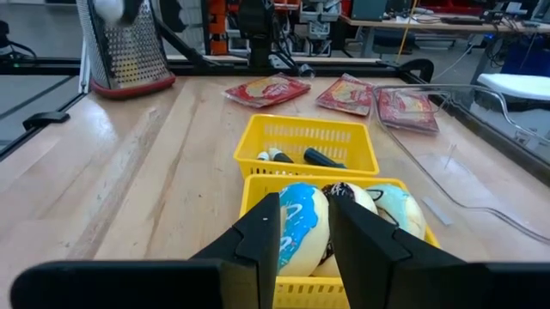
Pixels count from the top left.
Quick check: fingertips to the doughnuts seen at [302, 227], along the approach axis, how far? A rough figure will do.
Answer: 7 centimeters
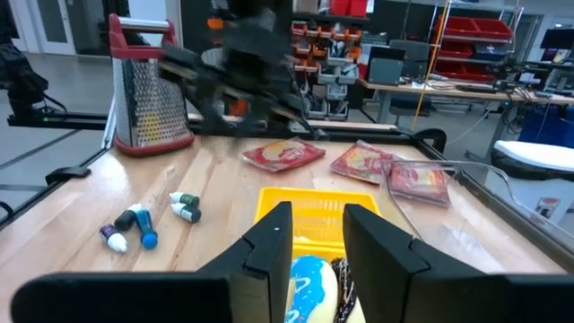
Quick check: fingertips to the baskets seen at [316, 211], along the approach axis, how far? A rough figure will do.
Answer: 25 centimeters
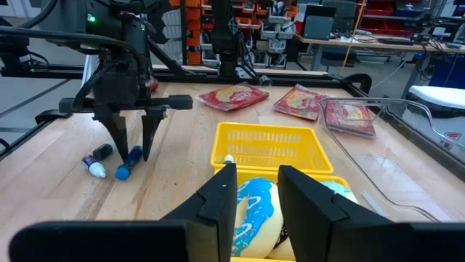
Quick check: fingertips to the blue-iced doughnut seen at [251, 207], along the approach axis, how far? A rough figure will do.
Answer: 8 centimeters
